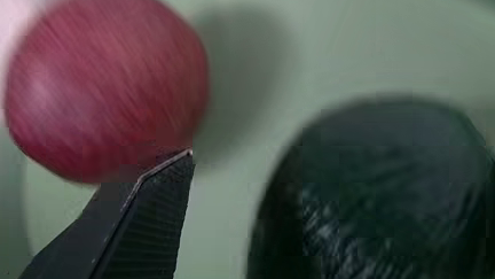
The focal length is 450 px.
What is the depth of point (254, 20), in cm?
16.6
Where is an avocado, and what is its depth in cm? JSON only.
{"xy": [383, 245], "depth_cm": 7.5}
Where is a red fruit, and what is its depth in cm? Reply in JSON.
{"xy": [108, 90], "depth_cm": 12.4}
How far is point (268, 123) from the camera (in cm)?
15.1
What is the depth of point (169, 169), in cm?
8.4
